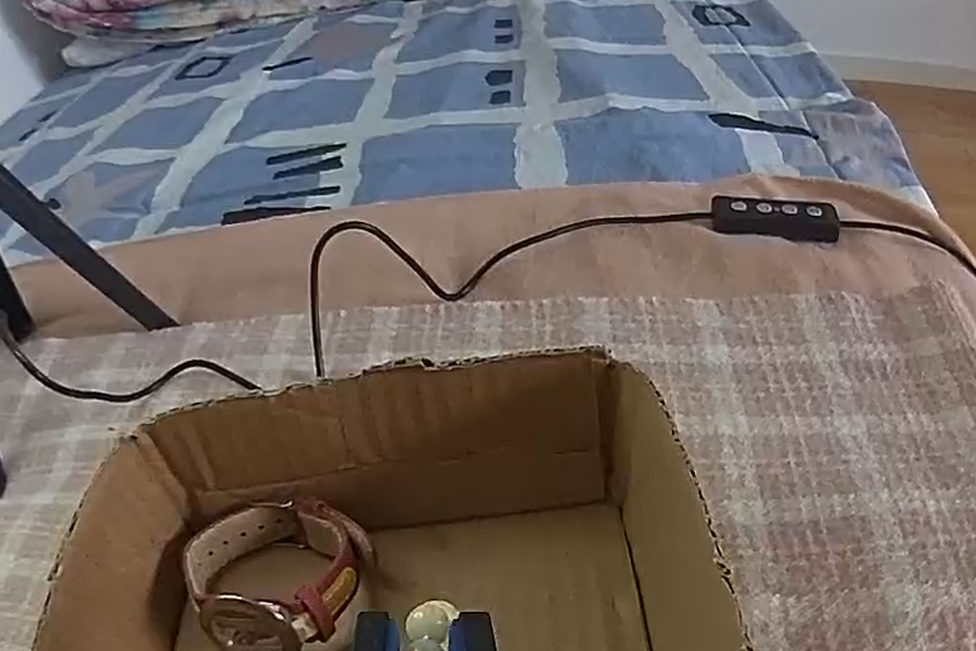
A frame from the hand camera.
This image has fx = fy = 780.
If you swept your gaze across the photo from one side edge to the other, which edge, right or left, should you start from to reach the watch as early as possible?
left
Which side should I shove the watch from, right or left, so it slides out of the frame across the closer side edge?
right
